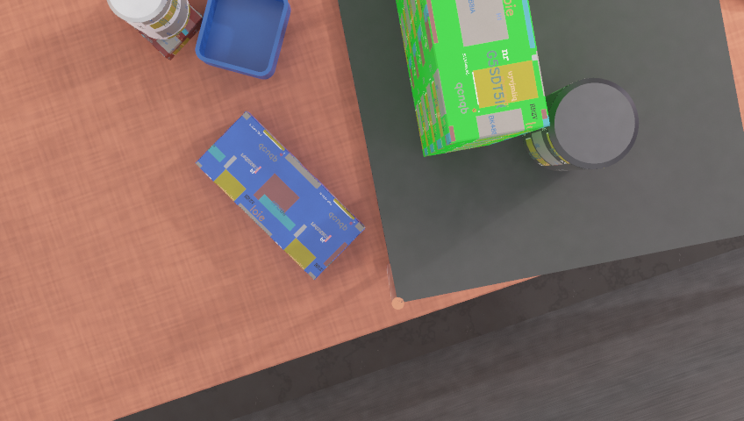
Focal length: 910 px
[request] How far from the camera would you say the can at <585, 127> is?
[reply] about 653 millimeters
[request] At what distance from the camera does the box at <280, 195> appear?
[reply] about 1070 millimeters
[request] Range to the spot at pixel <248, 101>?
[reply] about 1101 millimeters
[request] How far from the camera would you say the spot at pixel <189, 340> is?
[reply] about 1110 millimeters
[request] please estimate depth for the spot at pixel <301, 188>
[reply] about 1069 millimeters
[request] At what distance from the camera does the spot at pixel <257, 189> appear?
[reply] about 1069 millimeters
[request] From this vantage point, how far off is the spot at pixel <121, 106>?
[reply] about 1101 millimeters
